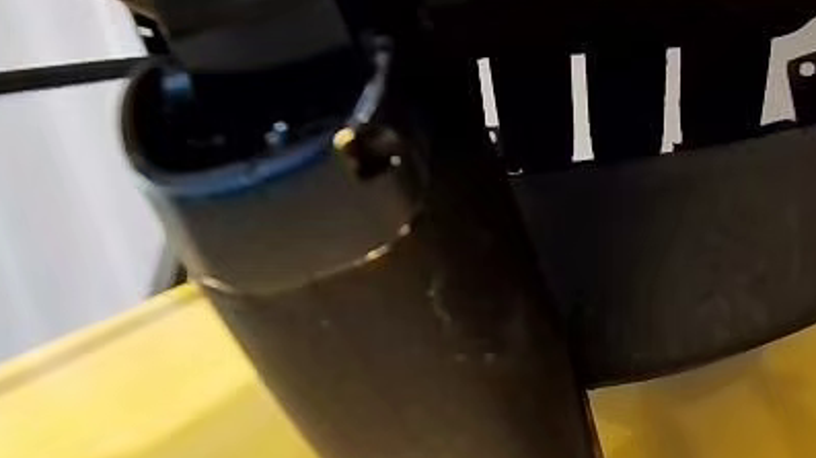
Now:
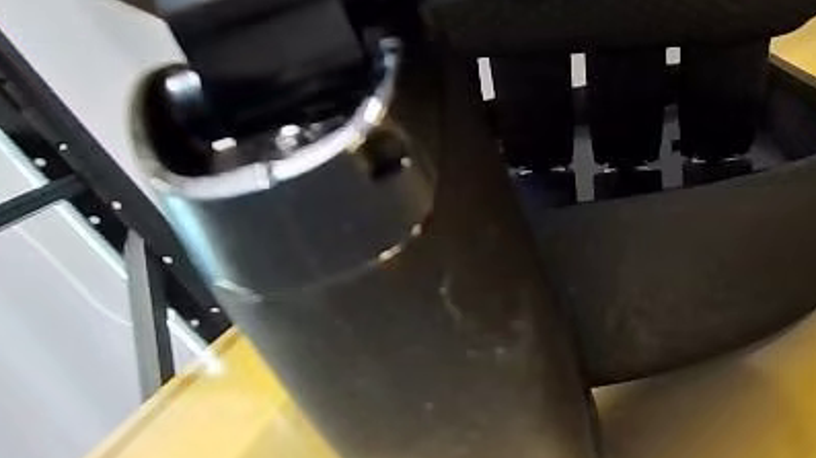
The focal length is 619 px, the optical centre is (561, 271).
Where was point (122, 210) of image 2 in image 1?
hidden
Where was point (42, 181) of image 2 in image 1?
[141, 52]
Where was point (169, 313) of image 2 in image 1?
hidden
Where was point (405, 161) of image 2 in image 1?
on the gripper
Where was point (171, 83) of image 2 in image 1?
on the gripper
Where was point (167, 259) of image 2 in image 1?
hidden
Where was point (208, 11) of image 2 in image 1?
on the gripper
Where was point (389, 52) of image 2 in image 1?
on the gripper
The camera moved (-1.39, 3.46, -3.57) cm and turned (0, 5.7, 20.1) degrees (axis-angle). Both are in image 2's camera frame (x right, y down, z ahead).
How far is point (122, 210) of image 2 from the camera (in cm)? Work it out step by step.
Same point in image 1: hidden, so can't triangulate
Depth ≈ 57.0 cm
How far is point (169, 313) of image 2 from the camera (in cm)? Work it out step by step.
Same point in image 1: hidden, so can't triangulate
Depth ≈ 59.4 cm
